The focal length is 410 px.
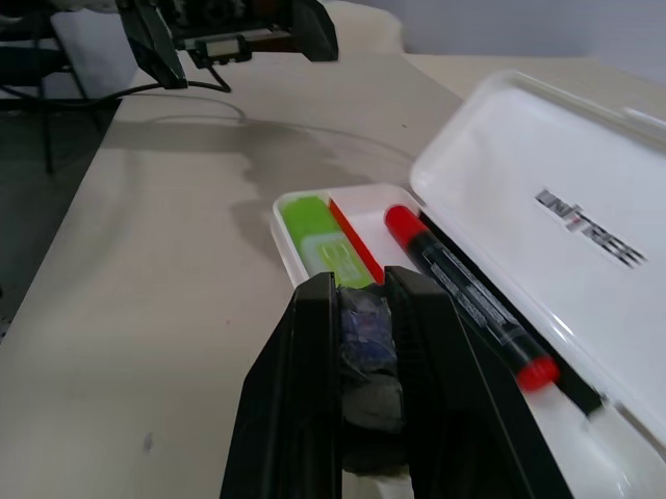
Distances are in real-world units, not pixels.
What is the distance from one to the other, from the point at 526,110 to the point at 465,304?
0.112 meters

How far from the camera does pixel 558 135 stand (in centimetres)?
20.1

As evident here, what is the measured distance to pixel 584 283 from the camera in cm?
17.6

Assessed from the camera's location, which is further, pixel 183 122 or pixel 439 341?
pixel 183 122

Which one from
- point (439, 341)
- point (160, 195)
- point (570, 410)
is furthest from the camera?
point (160, 195)

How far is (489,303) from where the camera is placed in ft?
0.590

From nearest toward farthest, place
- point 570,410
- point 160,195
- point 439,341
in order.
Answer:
point 439,341
point 570,410
point 160,195

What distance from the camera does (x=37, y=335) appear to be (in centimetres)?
17.6

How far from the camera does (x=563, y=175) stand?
0.195m

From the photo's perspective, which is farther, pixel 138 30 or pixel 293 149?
pixel 293 149

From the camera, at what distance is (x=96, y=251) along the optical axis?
8.70 inches

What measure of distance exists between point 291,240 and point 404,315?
5.63 inches

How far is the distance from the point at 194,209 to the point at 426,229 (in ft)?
0.470

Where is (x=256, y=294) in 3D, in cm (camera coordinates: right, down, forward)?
(-3.6, 2.3, 21.0)

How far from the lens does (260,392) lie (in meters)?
0.061

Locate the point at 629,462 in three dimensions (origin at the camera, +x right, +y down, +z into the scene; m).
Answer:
(0.111, 0.078, 0.150)

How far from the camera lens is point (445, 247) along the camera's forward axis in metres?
0.212

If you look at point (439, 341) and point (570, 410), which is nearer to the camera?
point (439, 341)

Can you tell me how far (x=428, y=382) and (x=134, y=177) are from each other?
277 mm

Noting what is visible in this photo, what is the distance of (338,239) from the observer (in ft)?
0.694

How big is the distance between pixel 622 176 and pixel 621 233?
0.027 m

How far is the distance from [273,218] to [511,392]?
0.605 feet

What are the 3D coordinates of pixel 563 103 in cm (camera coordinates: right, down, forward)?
(11.8, -7.3, 20.3)
